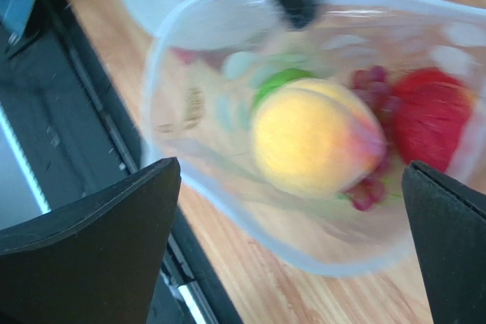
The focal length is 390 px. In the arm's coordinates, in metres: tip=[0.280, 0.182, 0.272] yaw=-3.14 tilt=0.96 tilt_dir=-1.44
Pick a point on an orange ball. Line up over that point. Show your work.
Orange ball: at (312, 138)
Spot straight below the gripper: (338, 154)
Gap right in the image ≈ -0.003 m
Gap up in the image ≈ 0.013 m
Image right, in the arm's axes = (cos(yaw), sin(yaw)) = (cos(-3.14), sin(-3.14)) = (-1.000, -0.002)
Image up, in the arm's axes = (-sin(yaw), cos(yaw)) = (0.002, -1.000)
Move = gap right × image right + gap up × image up = -0.003 × (-1.000, -0.002) + 0.013 × (0.002, -1.000) = (0.003, -0.013) m
New position = tip + move = (0.280, 0.182) + (0.003, -0.013) = (0.283, 0.169) m
Distance to move = √(0.003² + (-0.013)²) = 0.013 m
Already lined up (within 0.02 m)? 0.013 < 0.02, so yes
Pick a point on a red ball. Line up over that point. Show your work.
Red ball: at (428, 116)
Spot straight below the gripper: (338, 154)
Gap right in the image ≈ 0.071 m
Gap up in the image ≈ 0.027 m
Image right, in the arm's axes = (cos(yaw), sin(yaw)) = (cos(-3.14), sin(-3.14)) = (-1.000, -0.002)
Image up, in the arm's axes = (-sin(yaw), cos(yaw)) = (0.002, -1.000)
Move = gap right × image right + gap up × image up = 0.071 × (-1.000, -0.002) + 0.027 × (0.002, -1.000) = (-0.071, -0.027) m
New position = tip + move = (0.280, 0.182) + (-0.071, -0.027) = (0.209, 0.155) m
Distance to move = √((-0.071)² + (-0.027)²) = 0.076 m
Already lined up (within 0.02 m)? 0.076 ≥ 0.02, so no
